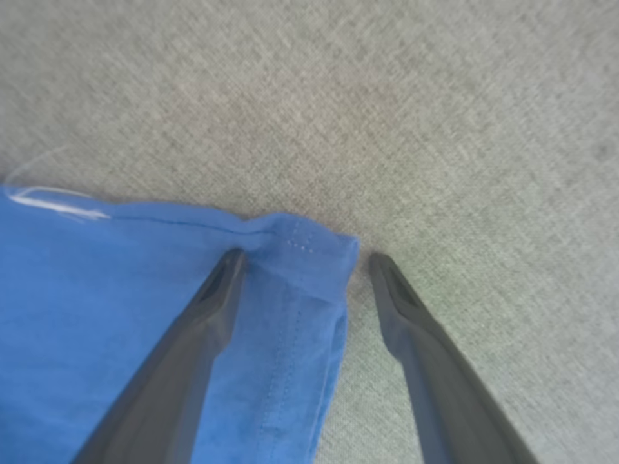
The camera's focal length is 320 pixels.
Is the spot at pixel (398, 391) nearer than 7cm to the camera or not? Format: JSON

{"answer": false}

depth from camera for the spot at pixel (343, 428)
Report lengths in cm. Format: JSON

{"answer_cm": 11.1}

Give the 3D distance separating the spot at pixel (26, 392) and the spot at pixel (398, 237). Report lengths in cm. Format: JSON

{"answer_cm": 12.5}

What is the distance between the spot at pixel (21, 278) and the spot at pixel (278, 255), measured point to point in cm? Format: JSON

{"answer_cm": 7.5}

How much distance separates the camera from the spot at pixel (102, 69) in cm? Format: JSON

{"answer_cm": 7.8}

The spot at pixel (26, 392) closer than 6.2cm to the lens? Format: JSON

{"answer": false}

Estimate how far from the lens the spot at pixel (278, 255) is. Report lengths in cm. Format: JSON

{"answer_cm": 9.3}

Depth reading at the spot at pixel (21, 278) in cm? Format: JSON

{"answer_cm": 8.7}

